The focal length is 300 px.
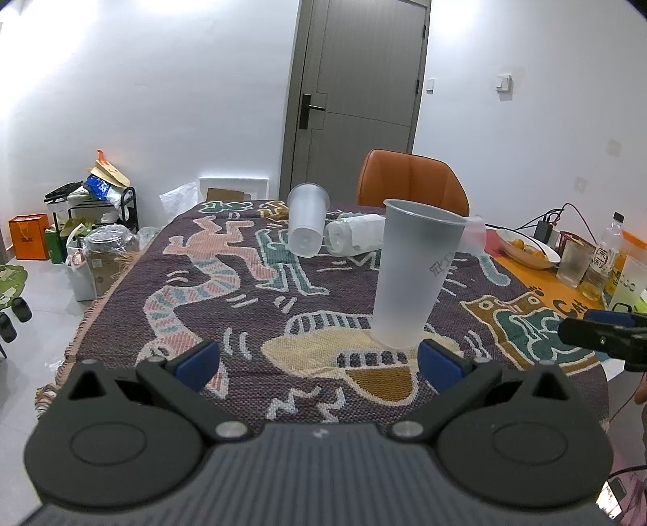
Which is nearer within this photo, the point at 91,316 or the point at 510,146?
the point at 91,316

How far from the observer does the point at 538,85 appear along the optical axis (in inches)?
30.93

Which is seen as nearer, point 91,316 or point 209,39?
point 91,316

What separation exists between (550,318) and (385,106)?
175.5 cm

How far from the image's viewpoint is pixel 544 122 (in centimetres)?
80.8

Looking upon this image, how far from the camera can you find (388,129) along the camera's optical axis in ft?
5.853

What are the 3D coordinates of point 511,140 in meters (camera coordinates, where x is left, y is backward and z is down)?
(-0.822, -1.011, -0.555)

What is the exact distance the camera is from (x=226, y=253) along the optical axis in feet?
1.448

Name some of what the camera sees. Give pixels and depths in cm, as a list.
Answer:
- frosted plastic cup (413, 275): 25.6 cm
- orange chair (413, 182): 103.3 cm
- patterned tablecloth (243, 283): 37.8 cm

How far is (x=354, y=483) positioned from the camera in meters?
0.044

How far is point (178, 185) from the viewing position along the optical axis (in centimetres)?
170.0

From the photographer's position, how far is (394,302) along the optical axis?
0.905ft

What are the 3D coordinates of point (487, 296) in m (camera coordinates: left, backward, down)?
(-0.251, -0.399, 0.041)

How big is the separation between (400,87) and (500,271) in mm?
1686

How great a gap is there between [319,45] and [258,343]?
1844 millimetres

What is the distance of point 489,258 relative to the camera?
1.685 feet

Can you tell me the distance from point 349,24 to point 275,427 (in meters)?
2.063

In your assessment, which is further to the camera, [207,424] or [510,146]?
[510,146]
